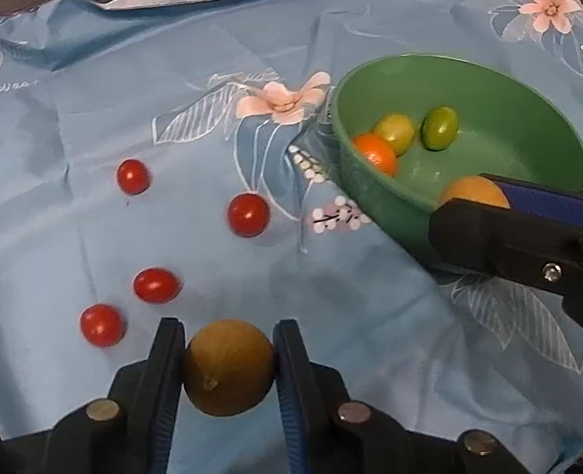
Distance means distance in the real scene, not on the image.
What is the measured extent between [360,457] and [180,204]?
0.942 feet

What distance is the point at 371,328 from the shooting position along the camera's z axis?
0.240 m

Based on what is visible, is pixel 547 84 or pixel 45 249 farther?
pixel 547 84

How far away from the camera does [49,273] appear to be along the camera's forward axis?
284 millimetres

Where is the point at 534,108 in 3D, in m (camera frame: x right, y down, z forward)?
(0.217, -0.109, 0.310)

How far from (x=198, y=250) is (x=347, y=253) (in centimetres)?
10.8

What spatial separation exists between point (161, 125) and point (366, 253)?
210 mm

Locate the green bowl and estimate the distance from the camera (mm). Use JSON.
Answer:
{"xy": [519, 153], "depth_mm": 337}

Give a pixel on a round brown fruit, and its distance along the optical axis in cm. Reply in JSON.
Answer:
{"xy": [230, 372], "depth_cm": 10.1}

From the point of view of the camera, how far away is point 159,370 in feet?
0.293

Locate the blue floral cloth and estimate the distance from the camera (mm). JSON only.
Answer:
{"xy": [15, 204], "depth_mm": 296}

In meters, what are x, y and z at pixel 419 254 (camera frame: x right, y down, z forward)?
(0.085, 0.011, 0.267)

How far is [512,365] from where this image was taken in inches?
9.34

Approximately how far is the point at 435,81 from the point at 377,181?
17.1 cm

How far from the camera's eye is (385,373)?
0.691ft

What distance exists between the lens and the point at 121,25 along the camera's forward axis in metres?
0.504

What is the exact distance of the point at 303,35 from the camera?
0.495 metres

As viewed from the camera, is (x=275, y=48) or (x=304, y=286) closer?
(x=304, y=286)

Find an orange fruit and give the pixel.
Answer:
[376, 153]

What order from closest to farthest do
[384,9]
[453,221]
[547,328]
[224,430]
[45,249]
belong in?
1. [453,221]
2. [224,430]
3. [547,328]
4. [45,249]
5. [384,9]

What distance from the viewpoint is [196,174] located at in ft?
1.138
